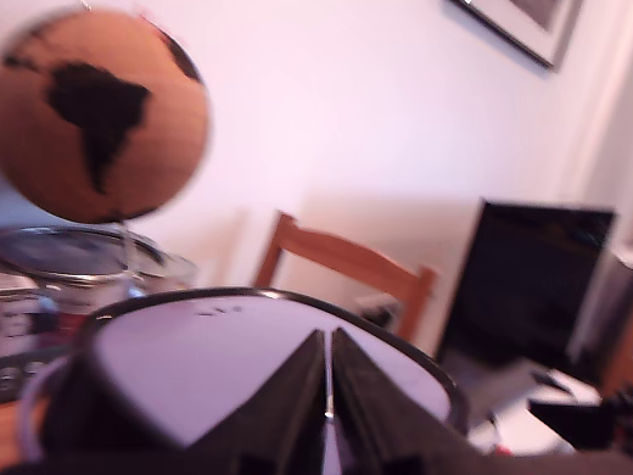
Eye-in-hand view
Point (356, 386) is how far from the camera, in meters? about 0.101 m
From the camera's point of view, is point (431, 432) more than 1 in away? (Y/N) Y
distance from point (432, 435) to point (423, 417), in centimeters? about 0.6 cm
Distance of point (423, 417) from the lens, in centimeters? about 9.0 cm
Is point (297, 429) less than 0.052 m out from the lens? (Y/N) N
